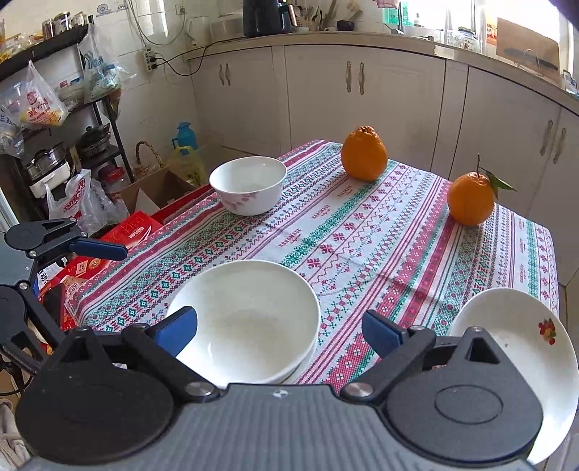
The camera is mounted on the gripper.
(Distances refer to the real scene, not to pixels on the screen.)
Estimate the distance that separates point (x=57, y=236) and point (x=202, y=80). 173.5cm.
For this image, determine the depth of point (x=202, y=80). 149.0cm.
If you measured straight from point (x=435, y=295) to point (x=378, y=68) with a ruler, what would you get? 97.1cm.
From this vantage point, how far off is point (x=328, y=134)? 119.3cm.
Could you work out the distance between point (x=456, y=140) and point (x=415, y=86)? 25.5cm.
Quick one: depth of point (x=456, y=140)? 79.7cm.
